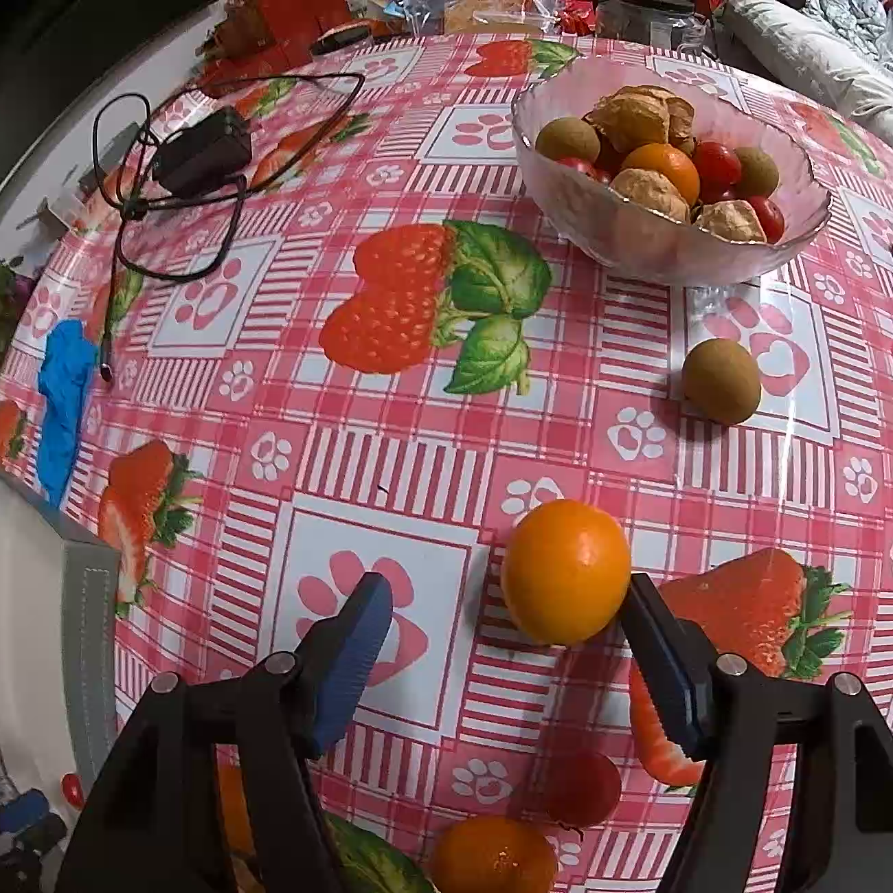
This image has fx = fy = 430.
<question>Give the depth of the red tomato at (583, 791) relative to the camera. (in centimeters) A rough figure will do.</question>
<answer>Approximately 11 cm</answer>
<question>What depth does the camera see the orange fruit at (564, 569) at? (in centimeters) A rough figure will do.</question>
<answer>Approximately 10 cm</answer>
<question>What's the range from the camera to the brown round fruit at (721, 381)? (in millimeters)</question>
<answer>Approximately 126 mm</answer>
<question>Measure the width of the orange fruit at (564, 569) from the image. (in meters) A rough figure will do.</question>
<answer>Approximately 0.03 m</answer>
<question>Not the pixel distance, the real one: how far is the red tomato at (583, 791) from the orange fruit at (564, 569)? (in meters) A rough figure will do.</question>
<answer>Approximately 0.09 m</answer>
